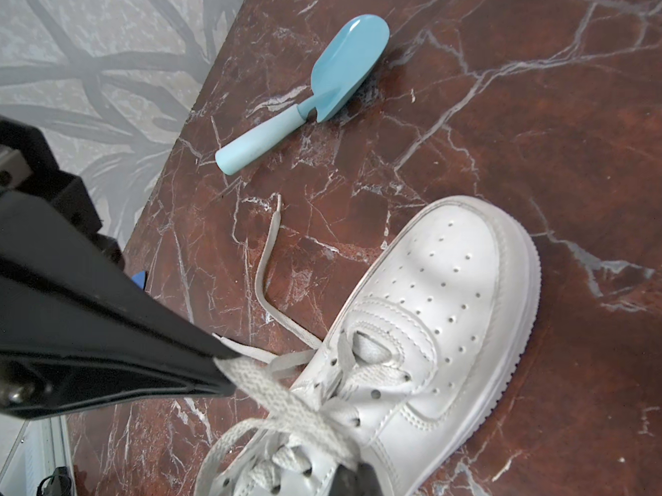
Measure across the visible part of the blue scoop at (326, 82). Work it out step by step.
True span ≈ 19.1 cm
Edge pixels: (236, 172), (386, 23)
Apparent span = √((386 - 236)² + (172 - 23)²) = 211 px
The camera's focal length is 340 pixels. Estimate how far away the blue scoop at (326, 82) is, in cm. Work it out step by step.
Distance = focal length · true span / apparent span = 340 · 19.1 / 211 = 30.8 cm
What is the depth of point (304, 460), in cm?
13.2
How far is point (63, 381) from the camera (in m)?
0.12
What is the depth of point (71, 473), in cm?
45.2
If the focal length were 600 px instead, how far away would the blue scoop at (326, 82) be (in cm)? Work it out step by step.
Distance = focal length · true span / apparent span = 600 · 19.1 / 211 = 54.3 cm
